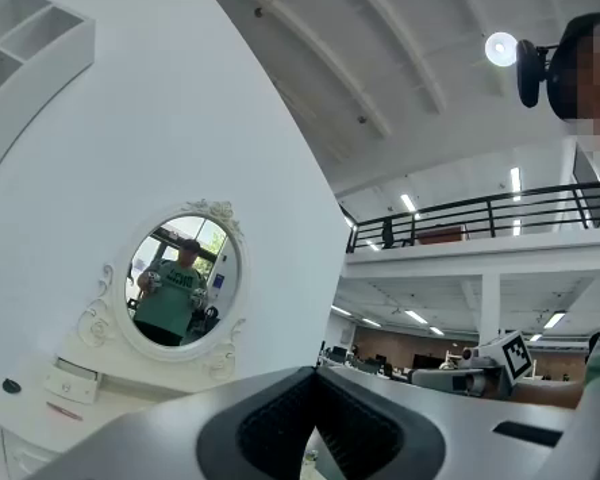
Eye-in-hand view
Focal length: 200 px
Question: Between the spot at pixel <275, 223> and the spot at pixel <146, 277>, what's closest to the camera? Answer in a sentence.
Answer: Pretty sure it's the spot at pixel <146, 277>.

Question: Between the spot at pixel <264, 150> and the spot at pixel <229, 206>, what's closest to the camera? Answer in a sentence.
Answer: Pretty sure it's the spot at pixel <229, 206>.

Question: Work out how far the spot at pixel <270, 349> is from the camera's viewpoint. Answer in a sentence.
Answer: The camera is 975 millimeters from the spot at pixel <270, 349>.

Question: Quick one: depth of the spot at pixel <268, 284>? Tell me briefly.
Answer: Looks like 1019 millimeters.

Question: Guess how far the spot at pixel <227, 262> is from the lens. Tell me briefly.
Answer: About 938 millimeters from the camera.

Question: Find the distance between the spot at pixel <268, 284> and the spot at pixel <146, 277>. Tell me briefly.
Answer: 552 millimeters or so.

